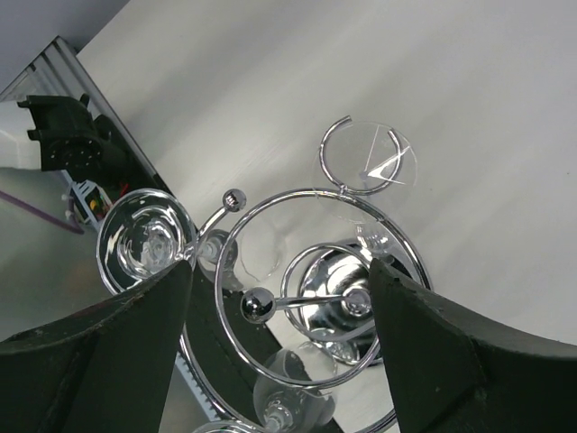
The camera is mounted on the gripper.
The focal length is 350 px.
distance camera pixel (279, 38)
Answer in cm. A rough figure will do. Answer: 51 cm.
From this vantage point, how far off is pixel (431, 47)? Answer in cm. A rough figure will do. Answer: 45 cm.
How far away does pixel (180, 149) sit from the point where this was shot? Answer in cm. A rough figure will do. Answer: 52 cm.
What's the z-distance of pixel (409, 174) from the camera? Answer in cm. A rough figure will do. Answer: 43 cm.
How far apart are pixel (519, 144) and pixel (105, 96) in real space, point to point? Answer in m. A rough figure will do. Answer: 0.61 m.
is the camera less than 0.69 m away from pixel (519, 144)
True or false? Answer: True.
